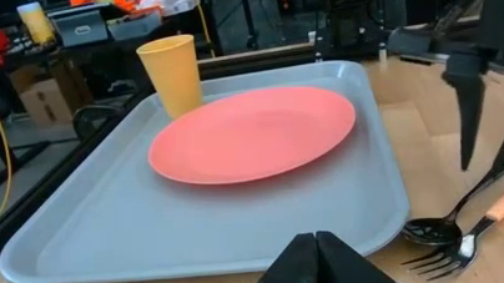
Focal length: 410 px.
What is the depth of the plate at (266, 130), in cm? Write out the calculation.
Real size ≈ 23.8 cm
Edge pixels: (149, 161), (353, 110)
Apparent size = √((353 − 149)² + (161 − 110)²) = 210 px
Distance = focal length × real size ÷ apparent size = 410 × 23.8 ÷ 210 = 46.5 cm
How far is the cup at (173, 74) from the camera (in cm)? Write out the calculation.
Real size ≈ 6.6 cm
Edge pixels: (154, 84), (196, 63)
Apparent size = √((196 − 154)² + (84 − 63)²) = 47 px
Distance = focal length × real size ÷ apparent size = 410 × 6.6 ÷ 47 = 57.6 cm
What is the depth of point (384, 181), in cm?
34.3
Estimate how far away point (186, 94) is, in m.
0.57
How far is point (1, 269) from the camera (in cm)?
32.3
